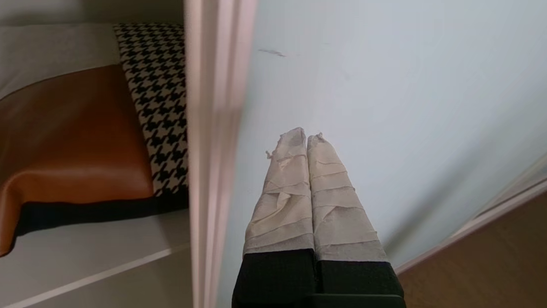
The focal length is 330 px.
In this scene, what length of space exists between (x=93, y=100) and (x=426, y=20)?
420mm

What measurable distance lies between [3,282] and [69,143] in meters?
0.189

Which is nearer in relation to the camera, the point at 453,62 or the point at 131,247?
the point at 453,62

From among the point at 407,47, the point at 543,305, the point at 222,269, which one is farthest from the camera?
the point at 543,305

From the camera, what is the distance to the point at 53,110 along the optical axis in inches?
16.72

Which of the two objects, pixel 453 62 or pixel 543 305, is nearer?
pixel 453 62

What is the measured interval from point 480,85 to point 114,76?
49.2 cm

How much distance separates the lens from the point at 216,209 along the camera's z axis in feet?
0.831

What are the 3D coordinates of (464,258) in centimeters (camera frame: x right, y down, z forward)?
(71.0, 38.8, 120.0)

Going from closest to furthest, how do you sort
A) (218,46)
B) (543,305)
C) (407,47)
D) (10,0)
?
(218,46) < (407,47) < (10,0) < (543,305)

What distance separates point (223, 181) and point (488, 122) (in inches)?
15.37

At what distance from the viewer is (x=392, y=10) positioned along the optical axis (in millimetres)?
203

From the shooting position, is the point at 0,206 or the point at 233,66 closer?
the point at 233,66

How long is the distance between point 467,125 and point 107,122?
1.509 feet

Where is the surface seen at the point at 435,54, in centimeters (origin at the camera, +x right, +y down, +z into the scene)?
(12.9, -8.0, 25.9)

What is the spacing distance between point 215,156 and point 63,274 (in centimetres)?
33.6

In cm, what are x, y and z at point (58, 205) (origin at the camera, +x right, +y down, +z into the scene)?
(-24.7, 5.9, 36.8)

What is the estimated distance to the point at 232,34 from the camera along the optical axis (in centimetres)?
15.3

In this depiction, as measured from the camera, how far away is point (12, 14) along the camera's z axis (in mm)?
541

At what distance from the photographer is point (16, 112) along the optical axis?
439 mm

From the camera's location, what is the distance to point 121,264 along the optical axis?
428 millimetres

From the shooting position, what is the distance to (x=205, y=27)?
14.7 centimetres

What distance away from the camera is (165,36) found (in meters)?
0.611
